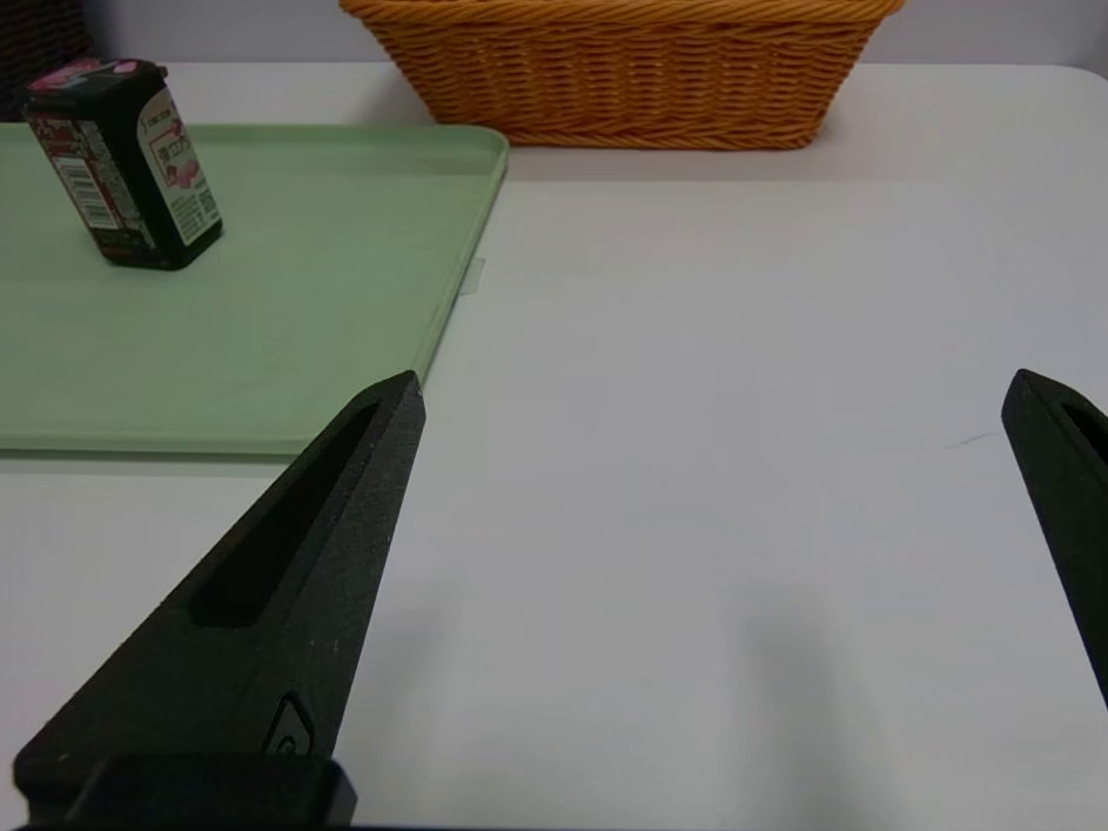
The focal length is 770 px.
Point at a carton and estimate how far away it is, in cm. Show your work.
Location: (123, 165)
Edge pixels: (65, 190), (190, 140)
Size in pixels = sqrt((190 - 65)^2 + (190 - 140)^2) = 135 px
Actual size ≈ 5.5 cm
Depth = focal length * actual size / size in pixels = 770 * 5.5 / 135 = 31.4 cm
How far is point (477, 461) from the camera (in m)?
0.262
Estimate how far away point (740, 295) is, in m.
0.338
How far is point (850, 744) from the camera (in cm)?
18.8
